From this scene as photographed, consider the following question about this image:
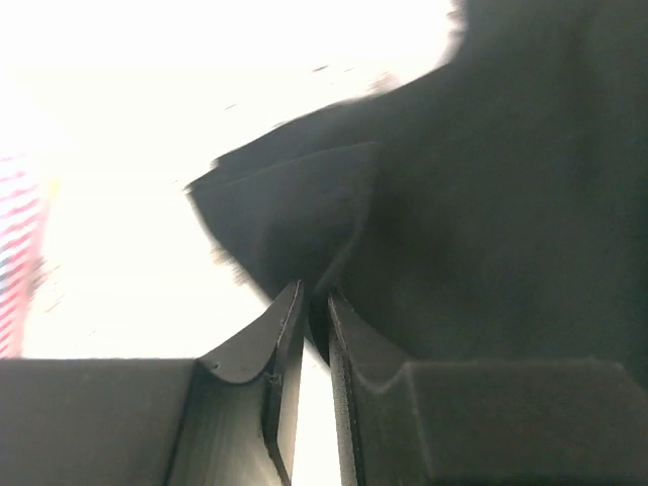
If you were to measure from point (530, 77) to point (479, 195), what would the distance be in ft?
0.160

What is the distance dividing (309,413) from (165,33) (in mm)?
209

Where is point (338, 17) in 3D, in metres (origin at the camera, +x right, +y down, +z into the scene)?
(0.009, -0.095, 0.164)

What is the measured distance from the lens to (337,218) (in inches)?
6.83

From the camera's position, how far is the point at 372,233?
0.178 metres

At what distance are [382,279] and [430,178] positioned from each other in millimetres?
49

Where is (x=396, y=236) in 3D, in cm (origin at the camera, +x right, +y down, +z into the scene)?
(3.6, -0.5, 17.8)

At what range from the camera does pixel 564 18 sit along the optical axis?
14.3 centimetres

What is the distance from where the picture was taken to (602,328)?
168mm

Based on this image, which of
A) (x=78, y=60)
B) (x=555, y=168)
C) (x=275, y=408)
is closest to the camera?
(x=275, y=408)

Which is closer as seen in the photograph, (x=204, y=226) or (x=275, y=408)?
(x=275, y=408)

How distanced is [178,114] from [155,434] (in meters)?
0.190

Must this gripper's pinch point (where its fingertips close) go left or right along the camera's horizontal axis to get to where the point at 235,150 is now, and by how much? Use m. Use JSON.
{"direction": "left", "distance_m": 0.037}

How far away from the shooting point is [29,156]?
8.38 inches

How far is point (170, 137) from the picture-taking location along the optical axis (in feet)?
0.655

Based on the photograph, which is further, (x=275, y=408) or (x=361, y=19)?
(x=361, y=19)

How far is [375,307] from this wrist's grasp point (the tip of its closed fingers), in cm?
4.4

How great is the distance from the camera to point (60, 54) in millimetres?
203

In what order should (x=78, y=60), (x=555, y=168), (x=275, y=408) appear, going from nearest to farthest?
(x=275, y=408), (x=555, y=168), (x=78, y=60)

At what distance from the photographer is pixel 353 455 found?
0.066 m

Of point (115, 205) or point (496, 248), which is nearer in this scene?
point (496, 248)

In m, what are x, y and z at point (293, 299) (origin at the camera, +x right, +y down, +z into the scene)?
(-0.007, 0.017, 0.128)

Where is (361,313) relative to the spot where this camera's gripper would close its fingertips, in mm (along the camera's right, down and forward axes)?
(22, 12, 32)

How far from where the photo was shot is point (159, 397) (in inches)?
1.29

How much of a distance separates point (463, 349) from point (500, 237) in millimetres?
54

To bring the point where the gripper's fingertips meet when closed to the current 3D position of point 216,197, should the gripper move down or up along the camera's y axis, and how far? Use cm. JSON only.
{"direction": "up", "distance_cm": 4.2}

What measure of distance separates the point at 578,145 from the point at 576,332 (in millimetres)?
80
